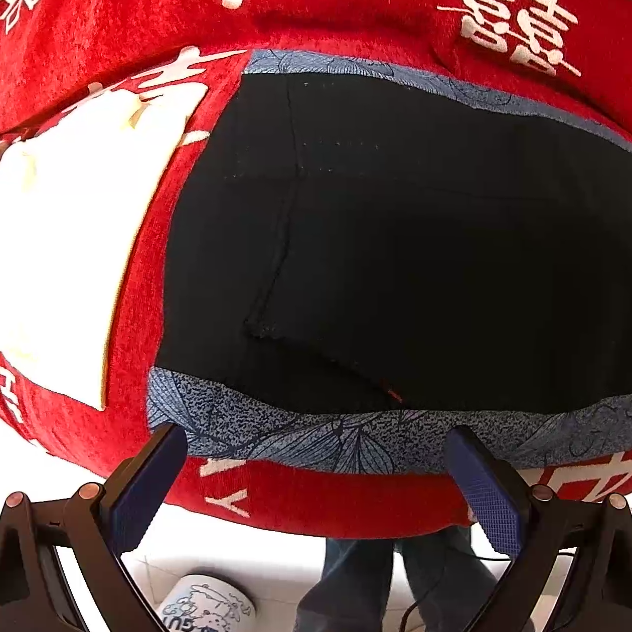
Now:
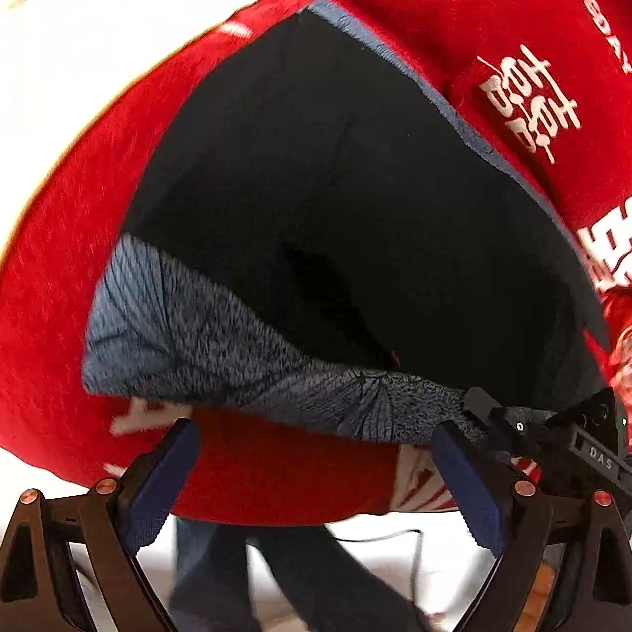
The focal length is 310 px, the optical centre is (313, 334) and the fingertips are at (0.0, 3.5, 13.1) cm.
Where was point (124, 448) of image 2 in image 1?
[210, 485]
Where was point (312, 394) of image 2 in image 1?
[291, 447]
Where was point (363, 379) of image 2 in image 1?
[341, 430]
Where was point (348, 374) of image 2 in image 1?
[325, 429]
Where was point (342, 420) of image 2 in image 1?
[337, 460]
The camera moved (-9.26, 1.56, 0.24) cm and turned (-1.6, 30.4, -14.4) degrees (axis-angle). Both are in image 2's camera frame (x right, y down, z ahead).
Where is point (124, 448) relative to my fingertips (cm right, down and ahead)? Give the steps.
Match in image 1: (210, 485)
Lens distortion: large, but it has little effect on this depth
With the camera's turn undone = (210, 485) rotated by (1.6, -30.4, 14.4) degrees = (-96, 473)
Shift in x = -96 − 124 = -220 px
Pixels from centre = -96 − 313 = -409 px
Depth = (focal length × move right − pixels from centre × move ahead) ÷ shift = (310 × (-9.26) − (-409) × 0.24) ÷ (-220) = (-2870.6 − (-98.16)) ÷ (-220) = -2772.44 ÷ (-220) = 12.6 cm
Right of the camera ≈ -9.4 cm
Down from the camera ≈ 5.7 cm
From the fingertips = (right, down, depth) − fingertips = (-9.4, 5.7, 12.6) − (0.0, 3.5, 13.1) = (-9.4, 2.2, -0.5) cm
Between the fingers? no
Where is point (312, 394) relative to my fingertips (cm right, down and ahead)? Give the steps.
Match in image 1: (291, 447)
Lens distortion: small
With the camera's turn undone = (291, 447) rotated by (1.6, -30.4, 14.4) degrees = (67, 428)
Shift in x = 67 − 312 = -245 px
Pixels from centre = 67 − 313 = -246 px
Depth = (focal length × move right − pixels from centre × move ahead) ÷ shift = (310 × (-9.26) − (-246) × 0.24) ÷ (-245) = (-2870.6 − (-59.04)) ÷ (-245) = -2811.56 ÷ (-245) = 11.5 cm
Right of the camera = (x − centre x) × depth ÷ focal length = (312 − 313) × 11.5 ÷ 310 = 0.0 cm
Down from the camera = (y − centre y) × depth ÷ focal length = (394 − 334) × 11.5 ÷ 310 = 2.2 cm
From the fingertips = (right, down, depth) − fingertips = (0.0, 2.2, 11.5) − (0.0, 3.5, 13.1) = (0.0, -1.3, -1.6) cm
Between the fingers? maybe
